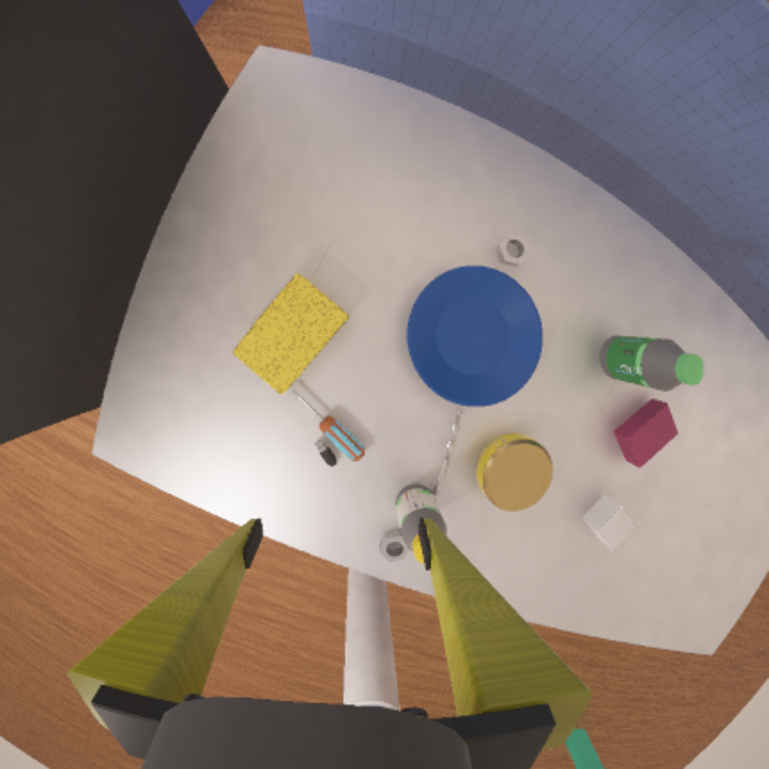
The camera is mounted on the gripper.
Q1. Let me know the depth of the drill bit @ (446, 460). Give it in cm.
A1. From the lens, the drill bit @ (446, 460) is about 44.8 cm away.

Q2. What's the approach-axis offset to the plate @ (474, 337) from the fingertips? Give it in cm.
A2. For the fingertips to be even with the plate, the arm must advance 30.2 cm.

Q3. Give the horizontal offset in the image from the fingertips to the plate. Give it in cm.
A3. Taken left-right from the claw, the plate is located 12.4 cm to the right.

